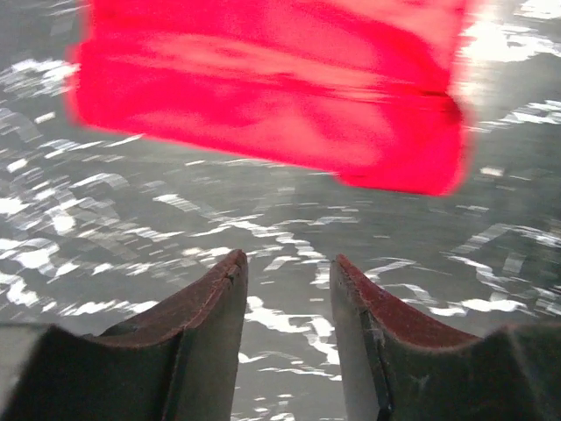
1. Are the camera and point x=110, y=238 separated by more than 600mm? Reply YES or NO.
NO.
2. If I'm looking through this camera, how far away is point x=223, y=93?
253mm.
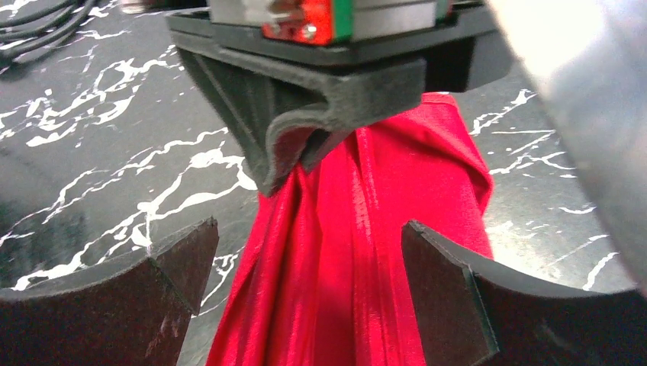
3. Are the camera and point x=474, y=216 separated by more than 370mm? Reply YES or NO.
NO.
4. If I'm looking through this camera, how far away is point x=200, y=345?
178mm.
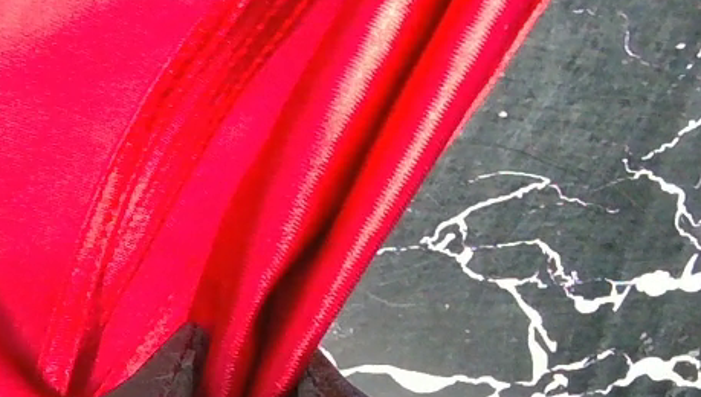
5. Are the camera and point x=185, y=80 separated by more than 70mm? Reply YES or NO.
YES.
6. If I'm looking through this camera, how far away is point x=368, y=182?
119mm.
